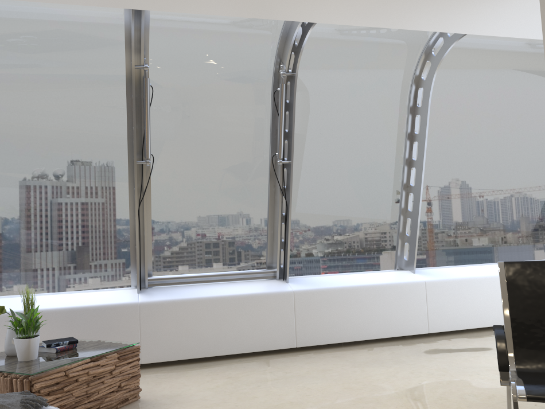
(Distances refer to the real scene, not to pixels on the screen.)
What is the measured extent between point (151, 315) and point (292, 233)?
1778 mm

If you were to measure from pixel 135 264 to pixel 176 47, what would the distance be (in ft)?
7.24

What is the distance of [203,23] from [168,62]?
0.53 m

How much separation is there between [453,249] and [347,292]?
69.1 inches

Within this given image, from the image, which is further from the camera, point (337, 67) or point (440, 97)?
point (440, 97)

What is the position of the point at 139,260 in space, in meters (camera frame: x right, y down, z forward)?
(-1.37, 0.57, 5.23)

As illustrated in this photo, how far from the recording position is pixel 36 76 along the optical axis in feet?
15.3

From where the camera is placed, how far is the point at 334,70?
5375 mm

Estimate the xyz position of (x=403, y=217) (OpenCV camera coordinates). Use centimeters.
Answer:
(155, 15, 600)

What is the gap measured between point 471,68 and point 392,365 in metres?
3.44

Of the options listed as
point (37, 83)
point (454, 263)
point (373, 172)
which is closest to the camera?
point (37, 83)

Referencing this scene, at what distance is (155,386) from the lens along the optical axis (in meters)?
4.17

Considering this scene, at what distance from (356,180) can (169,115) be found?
219cm

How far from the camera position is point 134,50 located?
15.5 feet

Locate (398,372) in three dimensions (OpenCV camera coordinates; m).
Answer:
(1.06, 1.41, 4.28)

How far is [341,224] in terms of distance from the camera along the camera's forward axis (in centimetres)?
583

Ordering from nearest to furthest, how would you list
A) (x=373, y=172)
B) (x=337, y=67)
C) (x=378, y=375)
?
(x=378, y=375) → (x=337, y=67) → (x=373, y=172)

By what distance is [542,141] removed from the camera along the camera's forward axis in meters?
6.36

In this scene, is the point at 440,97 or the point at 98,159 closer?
the point at 98,159

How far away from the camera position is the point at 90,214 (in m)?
5.05

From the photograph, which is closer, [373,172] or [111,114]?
[111,114]

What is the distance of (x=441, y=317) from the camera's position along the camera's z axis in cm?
567

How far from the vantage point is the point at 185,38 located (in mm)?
4782
